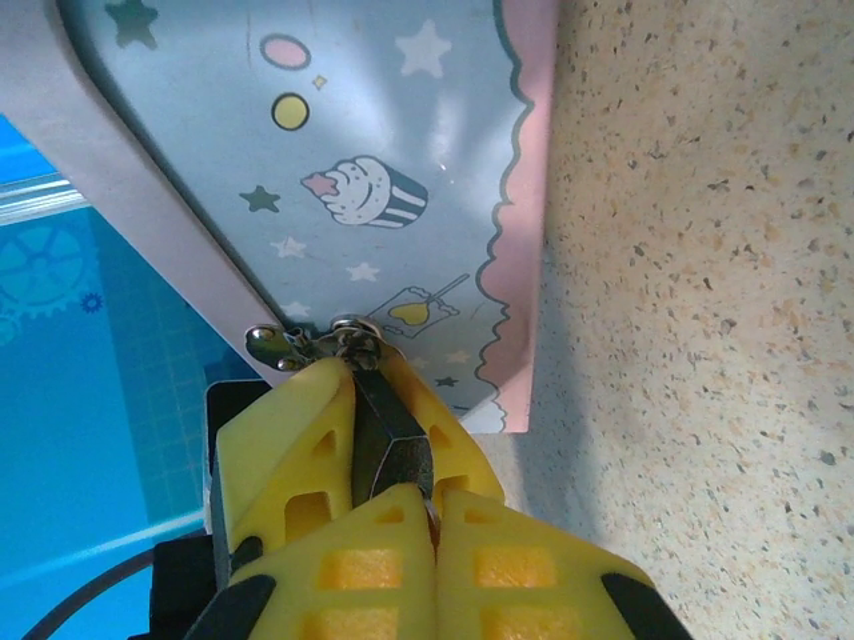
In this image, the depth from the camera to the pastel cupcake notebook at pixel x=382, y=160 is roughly 3.7 inches.
